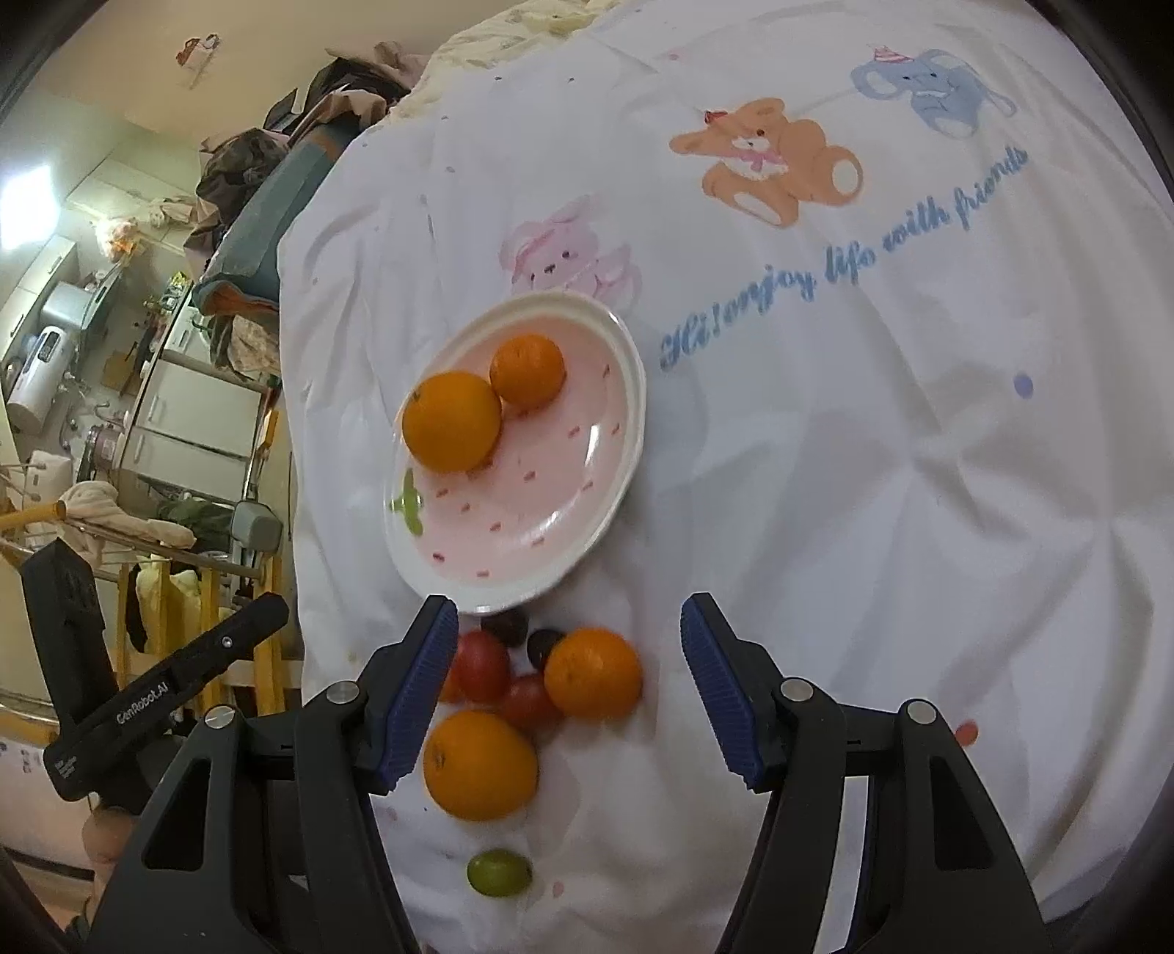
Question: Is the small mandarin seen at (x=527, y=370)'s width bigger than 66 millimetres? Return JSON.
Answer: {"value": false}

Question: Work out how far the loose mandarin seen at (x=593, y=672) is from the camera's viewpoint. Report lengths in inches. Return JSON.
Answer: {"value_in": 6.8}

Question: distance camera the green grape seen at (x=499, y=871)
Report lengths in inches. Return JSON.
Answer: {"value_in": 6.6}

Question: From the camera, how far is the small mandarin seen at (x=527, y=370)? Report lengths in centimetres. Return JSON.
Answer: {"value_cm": 24.9}

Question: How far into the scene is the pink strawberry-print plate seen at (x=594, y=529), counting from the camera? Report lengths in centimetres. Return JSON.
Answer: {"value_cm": 19.9}

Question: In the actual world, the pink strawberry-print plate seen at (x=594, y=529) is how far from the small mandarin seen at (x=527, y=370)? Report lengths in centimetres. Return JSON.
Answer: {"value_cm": 10.4}

